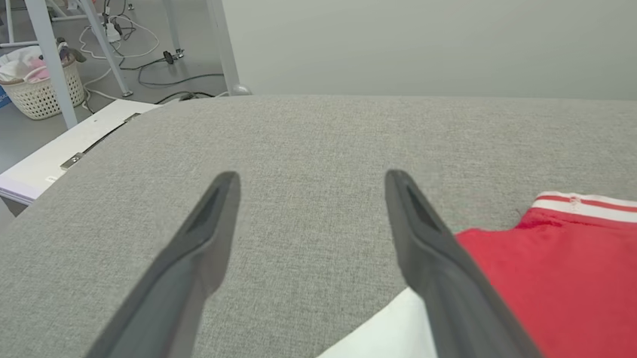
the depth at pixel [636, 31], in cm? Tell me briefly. The camera sees pixel [636, 31] at a depth of 48.9 centimeters.
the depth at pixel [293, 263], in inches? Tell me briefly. The camera sees pixel [293, 263] at a depth of 8.7 inches.
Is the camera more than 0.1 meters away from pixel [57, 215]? yes
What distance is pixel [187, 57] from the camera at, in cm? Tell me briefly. The camera sees pixel [187, 57] at a depth of 151.0 centimeters.
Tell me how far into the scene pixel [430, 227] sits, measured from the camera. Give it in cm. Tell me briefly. Pixel [430, 227] lies at roughly 8.5 centimeters from the camera.
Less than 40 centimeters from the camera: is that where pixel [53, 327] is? yes
